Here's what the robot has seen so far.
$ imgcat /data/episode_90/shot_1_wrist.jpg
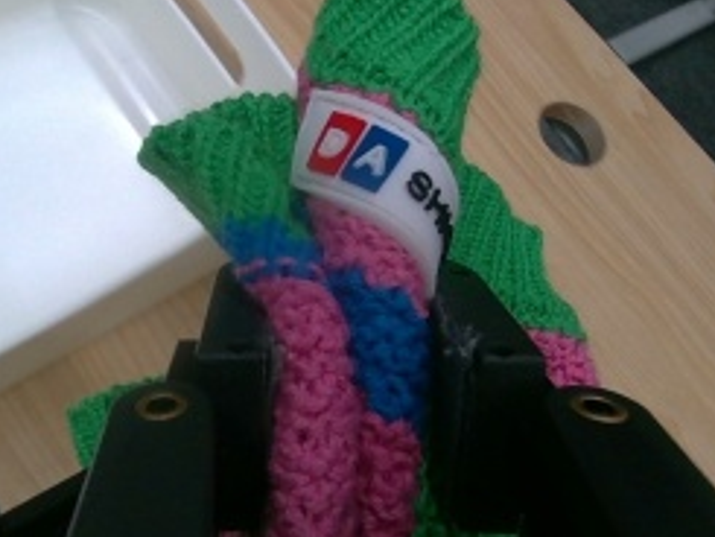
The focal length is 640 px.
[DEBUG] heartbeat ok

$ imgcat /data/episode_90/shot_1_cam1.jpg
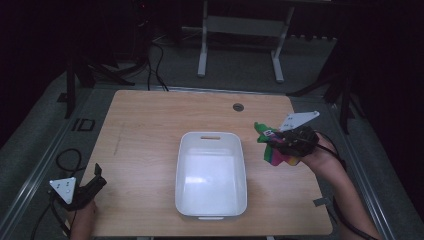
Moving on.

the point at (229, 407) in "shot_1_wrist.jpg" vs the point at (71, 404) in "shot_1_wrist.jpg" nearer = the point at (229, 407) in "shot_1_wrist.jpg"
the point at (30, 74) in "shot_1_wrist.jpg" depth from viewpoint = 320 mm
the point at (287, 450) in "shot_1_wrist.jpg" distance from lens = 77 mm
